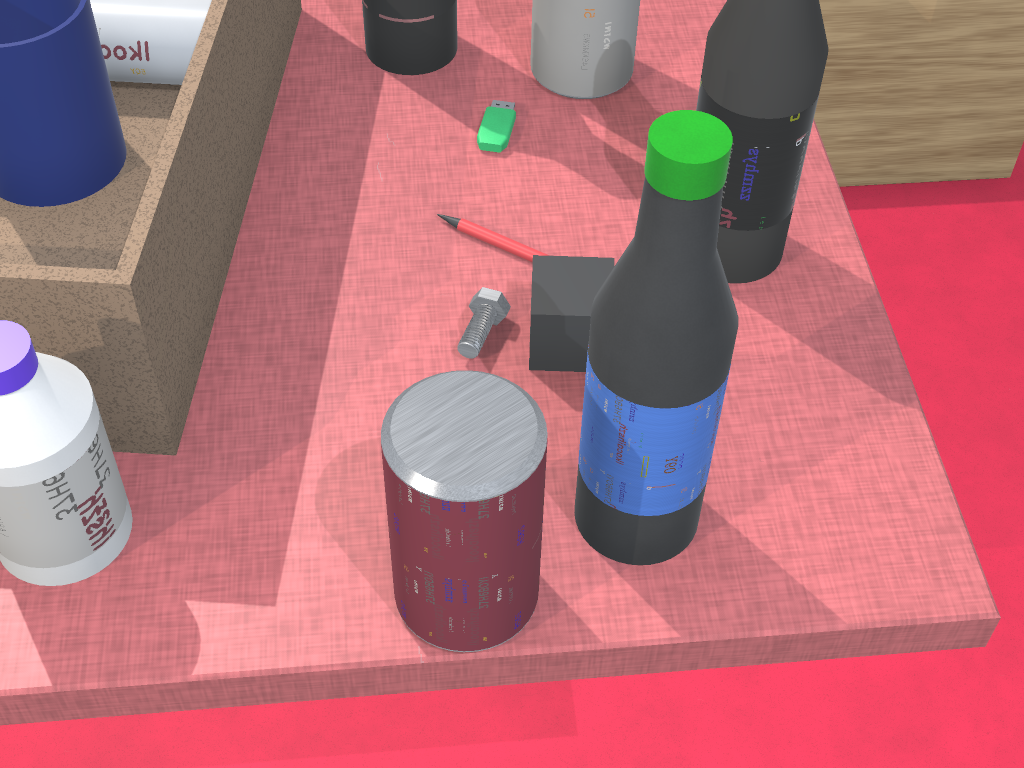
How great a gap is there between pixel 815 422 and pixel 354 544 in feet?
0.793

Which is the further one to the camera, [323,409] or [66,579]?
[323,409]

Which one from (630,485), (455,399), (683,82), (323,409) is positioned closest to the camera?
(455,399)

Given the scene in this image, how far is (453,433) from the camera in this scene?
0.548 m

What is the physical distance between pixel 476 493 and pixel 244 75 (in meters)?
0.361

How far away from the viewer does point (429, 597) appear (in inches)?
23.25

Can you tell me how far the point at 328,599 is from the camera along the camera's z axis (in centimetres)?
64.0

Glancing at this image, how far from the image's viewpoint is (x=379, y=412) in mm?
712

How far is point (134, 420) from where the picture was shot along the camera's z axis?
26.50 inches

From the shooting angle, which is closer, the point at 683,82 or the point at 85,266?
the point at 85,266

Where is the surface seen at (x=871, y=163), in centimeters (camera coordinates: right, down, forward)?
(50.7, -31.1, 197.2)

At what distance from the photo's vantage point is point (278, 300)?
763 millimetres

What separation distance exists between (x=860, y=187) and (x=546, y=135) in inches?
49.20

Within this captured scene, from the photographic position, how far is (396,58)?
88.6 centimetres

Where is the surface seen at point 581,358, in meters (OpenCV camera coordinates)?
(0.036, -0.013, 0.724)

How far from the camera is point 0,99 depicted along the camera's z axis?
2.448 ft

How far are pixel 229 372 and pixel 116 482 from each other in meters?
0.111
